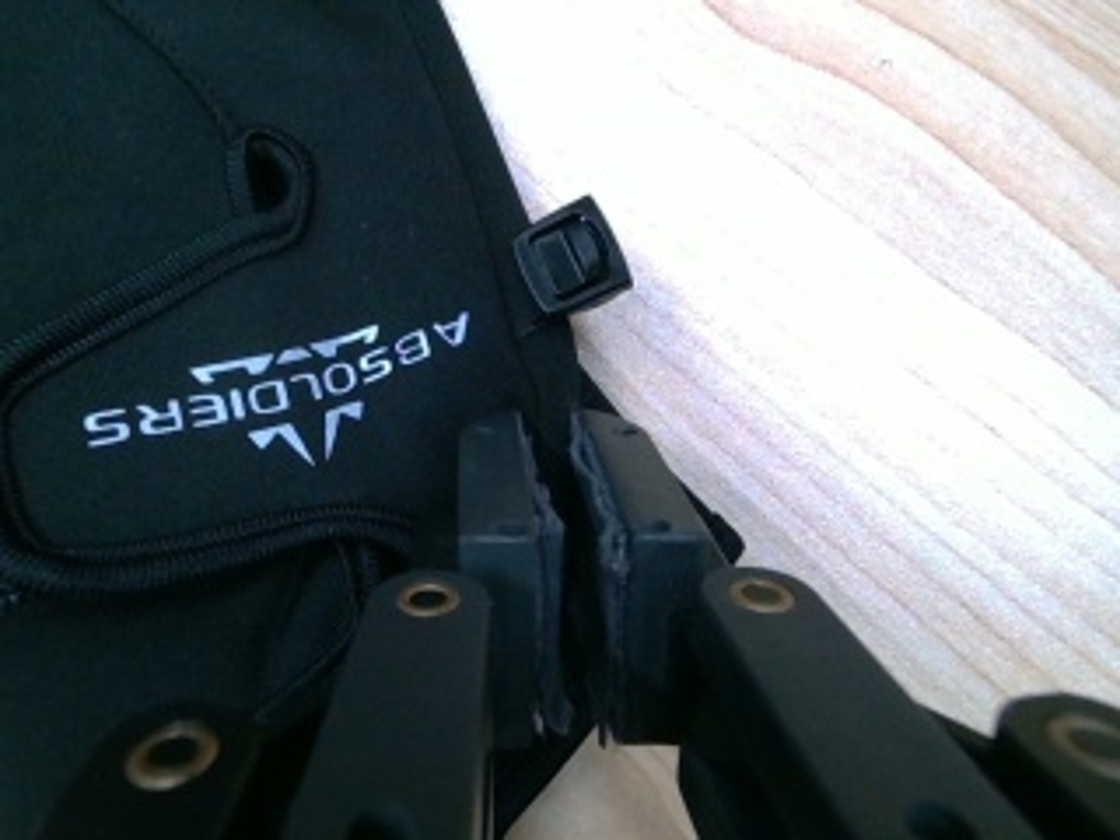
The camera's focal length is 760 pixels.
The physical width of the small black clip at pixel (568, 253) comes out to 1.1 cm.
